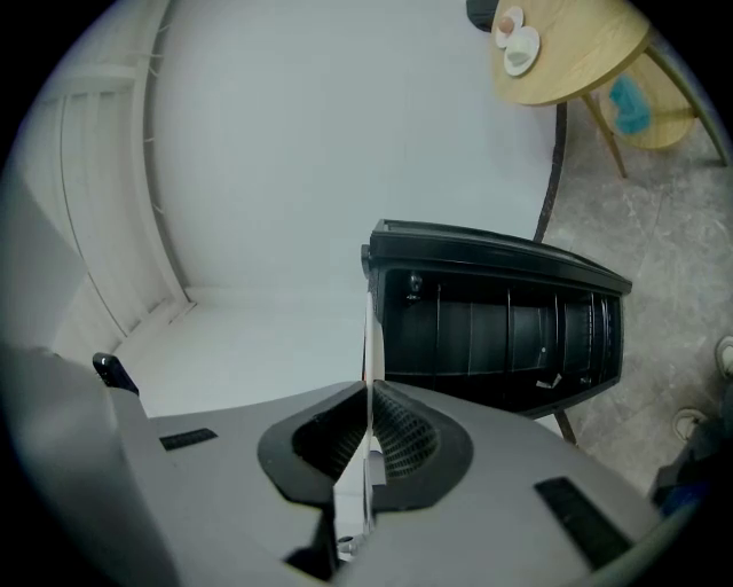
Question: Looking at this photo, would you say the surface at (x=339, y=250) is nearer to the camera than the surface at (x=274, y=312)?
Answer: Yep

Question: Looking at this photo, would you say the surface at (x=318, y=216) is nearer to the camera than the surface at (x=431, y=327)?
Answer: Nope

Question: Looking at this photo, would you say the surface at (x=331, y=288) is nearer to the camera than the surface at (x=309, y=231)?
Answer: Nope

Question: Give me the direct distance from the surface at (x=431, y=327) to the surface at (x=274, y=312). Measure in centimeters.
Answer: 116.1 centimeters

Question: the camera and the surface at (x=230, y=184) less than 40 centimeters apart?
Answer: Nope

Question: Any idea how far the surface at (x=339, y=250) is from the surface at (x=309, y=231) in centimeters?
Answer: 21.8 centimeters

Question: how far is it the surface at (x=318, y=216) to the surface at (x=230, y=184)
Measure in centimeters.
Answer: 64.8 centimeters

